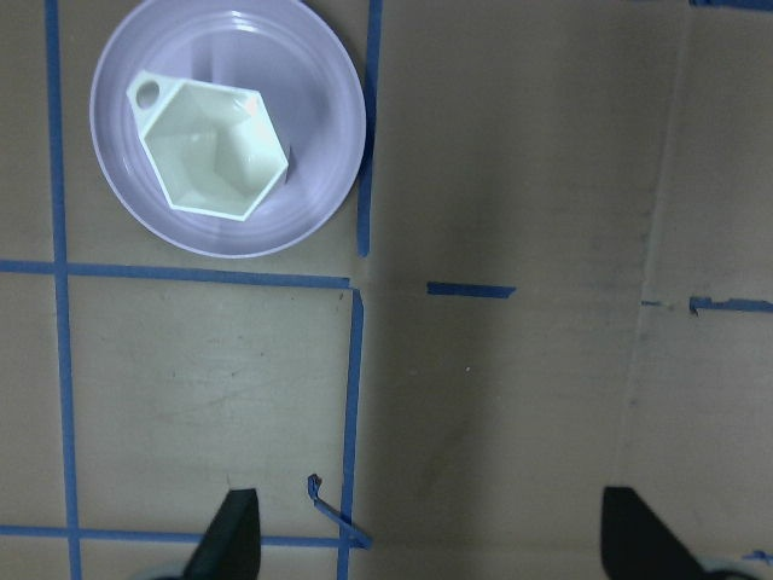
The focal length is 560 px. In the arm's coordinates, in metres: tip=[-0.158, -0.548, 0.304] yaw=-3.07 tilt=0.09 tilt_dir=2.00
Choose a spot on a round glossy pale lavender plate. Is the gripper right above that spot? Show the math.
Round glossy pale lavender plate: pixel (272, 47)
Spot straight below the gripper: (393, 292)
Gap right in the picture ≈ -0.089 m
Gap up in the picture ≈ 0.189 m
Picture right, in the arm's axes = (cos(yaw), sin(yaw)) = (cos(-3.07), sin(-3.07)) = (-0.997, -0.072)
Picture up, in the arm's axes = (-sin(yaw), cos(yaw)) = (0.072, -0.997)
Move = gap right · picture right + gap up · picture up = -0.089 · (-0.997, -0.072) + 0.189 · (0.072, -0.997) = (0.102, -0.182) m
Target = tip + move = (-0.158, -0.548) + (0.102, -0.182) = (-0.056, -0.730) m
Length of the move = √(0.102² + (-0.182)²) = 0.209 m
Lined up (within 0.02 m)? 0.209 ≥ 0.02, so no
